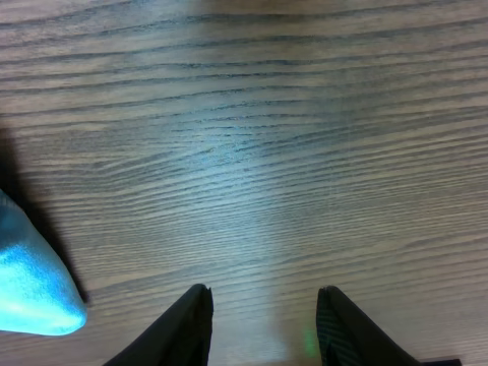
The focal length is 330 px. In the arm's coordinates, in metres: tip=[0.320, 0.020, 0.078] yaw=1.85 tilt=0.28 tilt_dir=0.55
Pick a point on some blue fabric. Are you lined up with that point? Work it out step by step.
Blue fabric: at (7, 285)
Going straight down, the gripper lands at: (250, 141)
Gap right in the picture ≈ -0.134 m
Gap up in the picture ≈ -0.070 m
Picture right, in the arm's axes = (cos(yaw), sin(yaw)) = (cos(1.85), sin(1.85)) = (-0.276, 0.961)
Picture up, in the arm's axes = (-sin(yaw), cos(yaw)) = (-0.961, -0.276)
Move = gap right * picture right + gap up * picture up = -0.134 * (-0.276, 0.961) + (-0.070) * (-0.961, -0.276) = (0.104, -0.109) m
Target = tip + move = (0.320, 0.020) + (0.104, -0.109) = (0.424, -0.089) m
Distance to move = sqrt(0.104^2 + (-0.109)^2) = 0.151 m
Lined up (within 0.02 m)? 0.151 >= 0.02, so no
